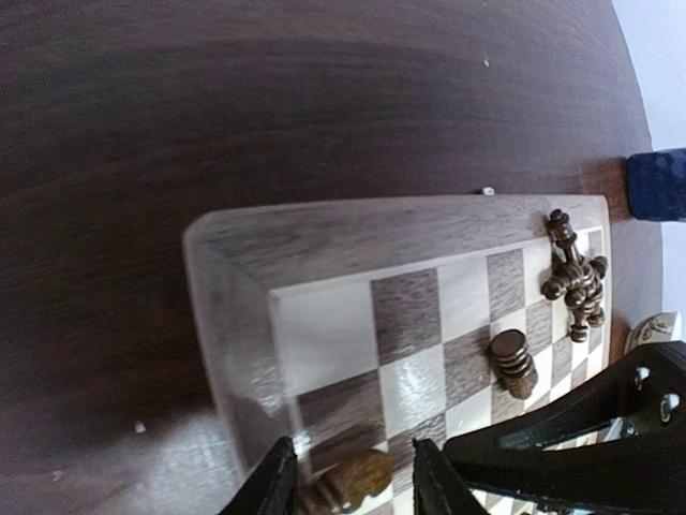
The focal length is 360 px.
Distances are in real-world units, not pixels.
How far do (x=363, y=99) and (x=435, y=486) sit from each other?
14.0cm

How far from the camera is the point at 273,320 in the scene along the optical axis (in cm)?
9.9

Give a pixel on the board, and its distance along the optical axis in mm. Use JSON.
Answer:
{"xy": [232, 322], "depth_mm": 93}

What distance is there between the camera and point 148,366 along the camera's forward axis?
0.10 meters

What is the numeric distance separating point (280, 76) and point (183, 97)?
3.7 centimetres

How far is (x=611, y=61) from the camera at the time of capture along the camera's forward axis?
0.34 metres

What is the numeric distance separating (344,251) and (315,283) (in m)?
0.01

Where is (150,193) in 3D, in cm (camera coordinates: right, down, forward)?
(-6.4, -2.4, 10.1)

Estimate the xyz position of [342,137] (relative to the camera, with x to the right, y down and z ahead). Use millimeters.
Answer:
(-4, -52, 136)

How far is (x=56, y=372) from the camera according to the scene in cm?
8.5

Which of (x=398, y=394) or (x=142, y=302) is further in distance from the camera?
(x=398, y=394)

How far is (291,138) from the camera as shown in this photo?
0.12 metres

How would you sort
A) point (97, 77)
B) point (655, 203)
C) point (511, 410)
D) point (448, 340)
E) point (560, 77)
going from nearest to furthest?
point (97, 77) < point (448, 340) < point (511, 410) < point (560, 77) < point (655, 203)

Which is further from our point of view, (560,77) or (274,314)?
(560,77)

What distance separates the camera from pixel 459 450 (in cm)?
8.9

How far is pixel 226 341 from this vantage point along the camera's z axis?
3.63 inches

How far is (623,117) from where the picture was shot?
0.35 m

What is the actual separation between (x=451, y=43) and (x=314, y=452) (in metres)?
0.21
